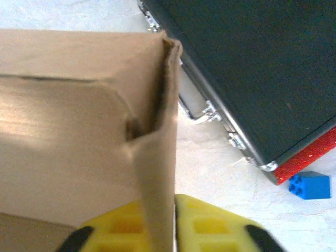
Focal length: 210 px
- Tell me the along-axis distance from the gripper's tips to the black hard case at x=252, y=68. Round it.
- Approximately 19 cm.
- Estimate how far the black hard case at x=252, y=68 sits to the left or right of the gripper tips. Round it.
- Right by 10 cm.
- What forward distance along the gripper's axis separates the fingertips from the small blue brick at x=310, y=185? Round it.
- Approximately 15 cm.
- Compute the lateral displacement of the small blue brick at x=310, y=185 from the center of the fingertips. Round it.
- Right by 20 cm.
